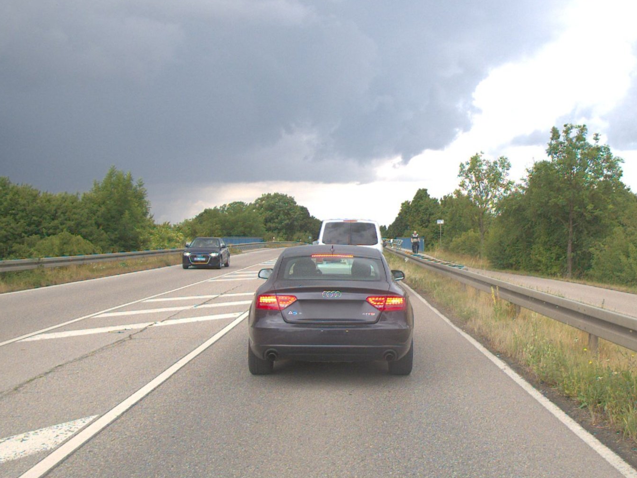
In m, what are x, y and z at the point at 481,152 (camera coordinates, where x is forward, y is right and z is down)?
(46.80, 10.15, -5.15)

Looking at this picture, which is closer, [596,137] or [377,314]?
[377,314]

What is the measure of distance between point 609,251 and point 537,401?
875 inches

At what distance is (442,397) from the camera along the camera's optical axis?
7.26 metres

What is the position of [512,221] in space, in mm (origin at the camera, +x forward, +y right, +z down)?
(36244, 9360, -788)

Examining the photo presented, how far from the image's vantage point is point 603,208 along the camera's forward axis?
99.7ft

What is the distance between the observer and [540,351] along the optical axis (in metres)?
8.84

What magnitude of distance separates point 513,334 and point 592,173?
20149 mm

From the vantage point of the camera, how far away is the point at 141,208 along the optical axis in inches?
1761

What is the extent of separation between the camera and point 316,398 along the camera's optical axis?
7377 mm

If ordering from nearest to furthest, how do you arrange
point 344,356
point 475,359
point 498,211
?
point 344,356, point 475,359, point 498,211

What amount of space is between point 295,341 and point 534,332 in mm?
3328

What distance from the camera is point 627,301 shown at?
18.6 m

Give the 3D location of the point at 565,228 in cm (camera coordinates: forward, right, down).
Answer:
(3067, 1014, -40)

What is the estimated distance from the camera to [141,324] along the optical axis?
13.2 metres

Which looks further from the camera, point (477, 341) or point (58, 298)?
point (58, 298)

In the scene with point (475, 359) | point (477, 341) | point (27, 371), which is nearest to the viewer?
point (27, 371)

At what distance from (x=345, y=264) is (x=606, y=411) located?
9.30 ft

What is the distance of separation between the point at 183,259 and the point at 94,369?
34078mm

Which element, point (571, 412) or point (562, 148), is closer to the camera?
point (571, 412)

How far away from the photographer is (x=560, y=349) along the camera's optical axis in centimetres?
864

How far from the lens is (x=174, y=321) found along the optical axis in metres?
13.8

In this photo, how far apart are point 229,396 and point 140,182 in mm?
39859
